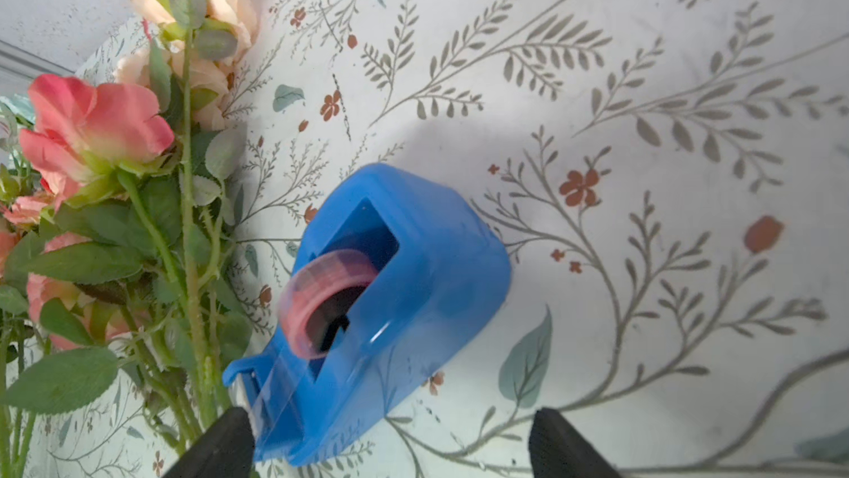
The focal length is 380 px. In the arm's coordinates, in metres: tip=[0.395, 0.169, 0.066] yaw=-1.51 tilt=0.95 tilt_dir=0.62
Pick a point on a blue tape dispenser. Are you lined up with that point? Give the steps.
Blue tape dispenser: at (394, 307)
Where the gripper would land if lowered vertically: (483, 404)
Error right in the picture ≈ -0.005 m
Error up in the picture ≈ 0.029 m
Picture right, in the arm's axes = (cos(yaw), sin(yaw)) = (cos(-1.51), sin(-1.51)) = (0.061, -0.998)
Picture up, in the arm's axes = (-sin(yaw), cos(yaw)) = (0.998, 0.061)
Move = error right × picture right + error up × picture up = -0.005 × (0.061, -0.998) + 0.029 × (0.998, 0.061) = (0.029, 0.007) m
New position = tip + move = (0.395, 0.169) + (0.029, 0.007) = (0.424, 0.176) m
Distance to move = √(0.029² + 0.007²) = 0.030 m
Lined up (within 0.02 m)? 0.030 ≥ 0.02, so no
